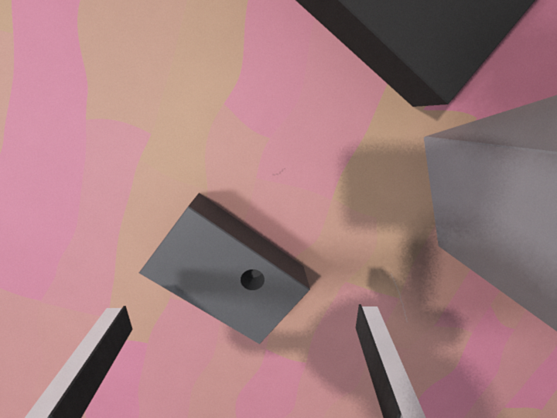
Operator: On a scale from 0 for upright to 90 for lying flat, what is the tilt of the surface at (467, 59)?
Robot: about 90°
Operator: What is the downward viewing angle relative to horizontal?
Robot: about 72°
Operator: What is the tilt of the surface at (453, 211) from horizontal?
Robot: about 90°
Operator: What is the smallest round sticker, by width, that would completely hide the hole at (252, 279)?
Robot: about 1 centimetre
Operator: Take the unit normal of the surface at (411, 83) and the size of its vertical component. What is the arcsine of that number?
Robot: about 0°
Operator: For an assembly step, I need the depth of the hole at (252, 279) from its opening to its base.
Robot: about 1 centimetre
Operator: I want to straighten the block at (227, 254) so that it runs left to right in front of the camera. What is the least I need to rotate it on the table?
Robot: about 39°
